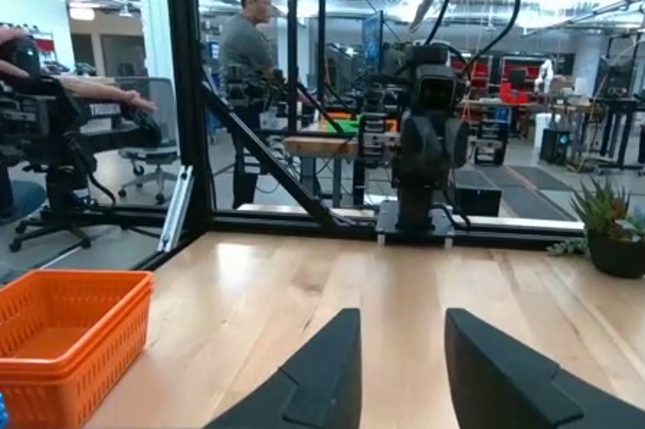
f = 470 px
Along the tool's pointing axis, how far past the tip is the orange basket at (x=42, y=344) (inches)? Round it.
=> 10 in along the approach axis.
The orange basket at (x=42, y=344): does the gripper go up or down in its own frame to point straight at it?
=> Move the gripper down.
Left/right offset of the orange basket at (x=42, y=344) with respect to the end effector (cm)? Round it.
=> Best guess: 30 cm to the left.
